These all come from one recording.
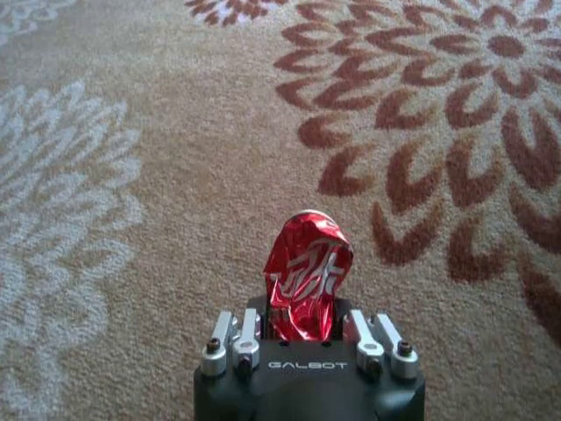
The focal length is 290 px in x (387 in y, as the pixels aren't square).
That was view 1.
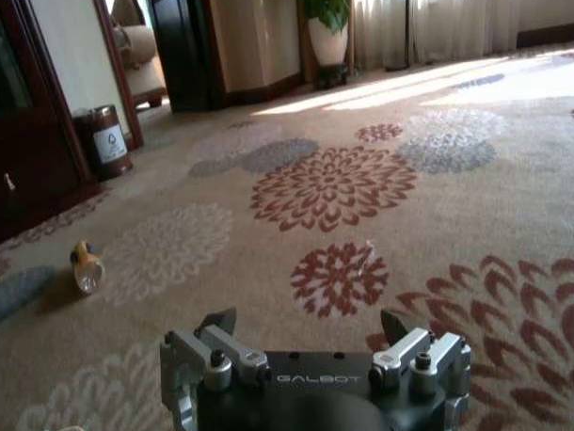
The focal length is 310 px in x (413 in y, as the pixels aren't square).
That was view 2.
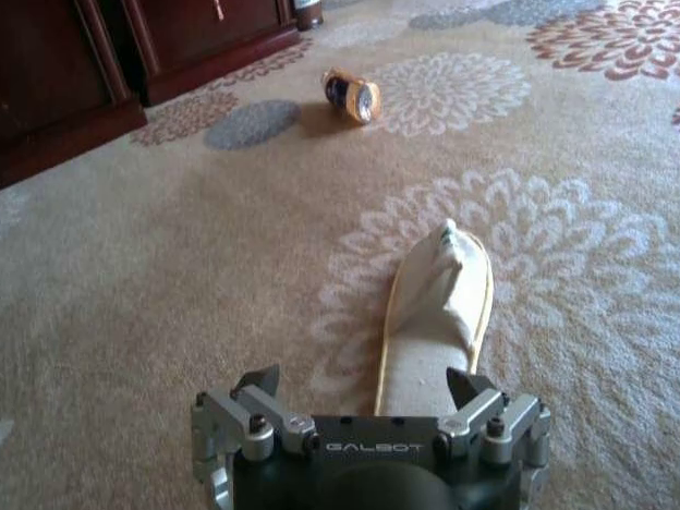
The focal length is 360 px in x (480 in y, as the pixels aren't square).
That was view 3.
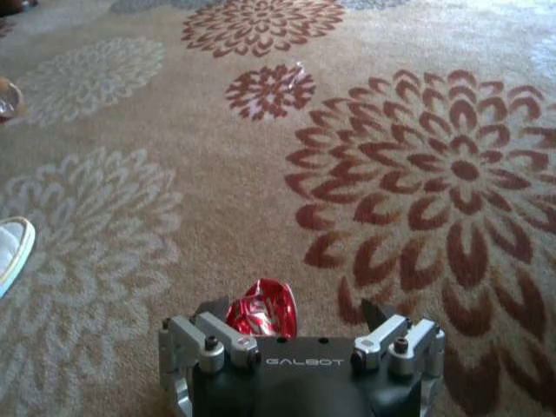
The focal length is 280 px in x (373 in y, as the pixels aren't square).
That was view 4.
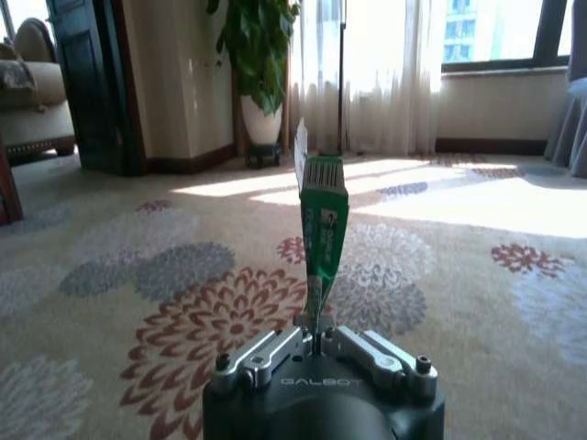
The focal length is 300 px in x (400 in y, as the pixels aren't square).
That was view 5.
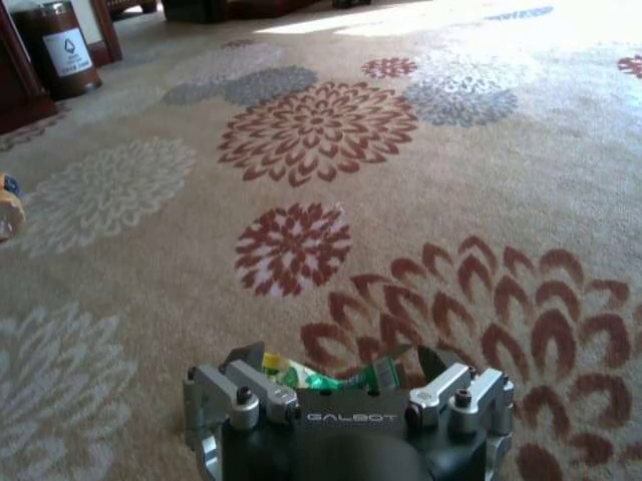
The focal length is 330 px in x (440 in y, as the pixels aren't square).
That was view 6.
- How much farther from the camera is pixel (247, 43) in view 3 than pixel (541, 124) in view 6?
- 529 mm
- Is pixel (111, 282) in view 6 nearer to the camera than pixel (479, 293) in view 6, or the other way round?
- pixel (479, 293) in view 6
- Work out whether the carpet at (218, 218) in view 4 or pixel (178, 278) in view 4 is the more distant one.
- the carpet at (218, 218) in view 4
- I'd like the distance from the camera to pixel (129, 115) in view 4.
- 647 mm
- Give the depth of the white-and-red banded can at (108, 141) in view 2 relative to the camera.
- 1592 mm
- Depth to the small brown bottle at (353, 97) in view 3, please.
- 740 mm
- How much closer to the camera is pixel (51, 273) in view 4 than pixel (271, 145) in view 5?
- 1975 mm
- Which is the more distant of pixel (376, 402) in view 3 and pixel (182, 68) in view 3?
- pixel (182, 68) in view 3
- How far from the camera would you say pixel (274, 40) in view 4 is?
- 840 mm
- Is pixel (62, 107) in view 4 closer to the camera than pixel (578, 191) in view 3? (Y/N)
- N
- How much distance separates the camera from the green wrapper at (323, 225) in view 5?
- 191 mm
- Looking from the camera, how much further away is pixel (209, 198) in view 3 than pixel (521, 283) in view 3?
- 263 mm
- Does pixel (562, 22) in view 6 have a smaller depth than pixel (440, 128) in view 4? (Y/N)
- N
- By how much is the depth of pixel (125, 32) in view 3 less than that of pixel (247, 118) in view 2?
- 1140 mm
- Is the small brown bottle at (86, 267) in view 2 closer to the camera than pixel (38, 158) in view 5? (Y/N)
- Y
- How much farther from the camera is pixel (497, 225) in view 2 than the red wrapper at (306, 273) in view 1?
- 514 mm
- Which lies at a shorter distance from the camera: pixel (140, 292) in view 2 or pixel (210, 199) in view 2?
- pixel (140, 292) in view 2
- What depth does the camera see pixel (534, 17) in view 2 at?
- 2262 mm
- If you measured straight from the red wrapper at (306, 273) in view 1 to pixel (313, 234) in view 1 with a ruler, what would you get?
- 18 mm
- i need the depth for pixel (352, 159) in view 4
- 485 mm
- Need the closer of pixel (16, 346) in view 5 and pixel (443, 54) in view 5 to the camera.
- pixel (16, 346) in view 5
